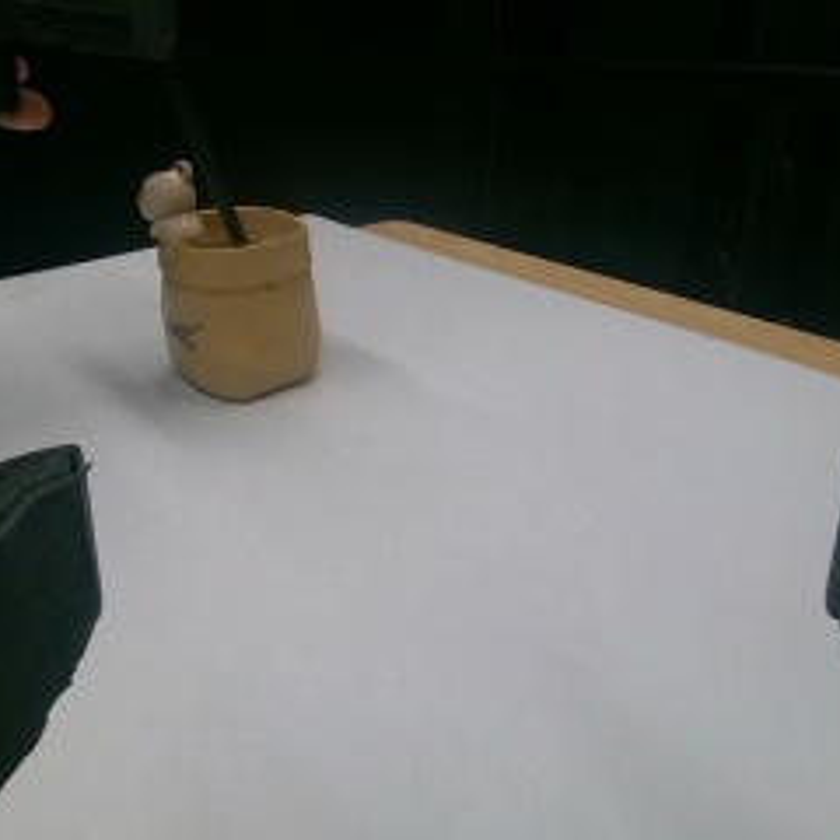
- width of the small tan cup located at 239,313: 7 cm
